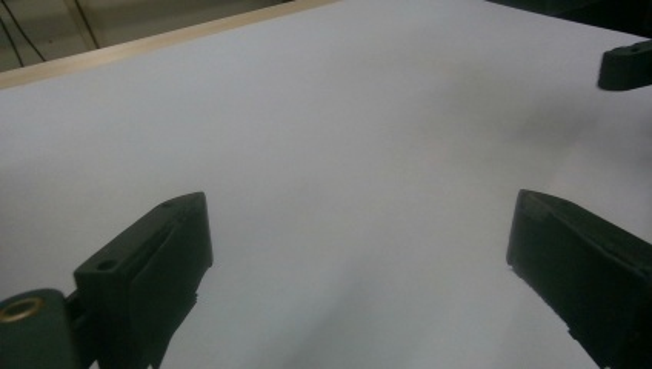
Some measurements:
How far from the camera would you say the point at (102, 354) is, in cm? Round it. Write numbers in words. -> six centimetres
The point at (557, 200) — depth, in cm? Round it. Write numbers in words. -> eight centimetres
Which one is closer up, the point at (380, 311) or the point at (452, 62)? -> the point at (380, 311)
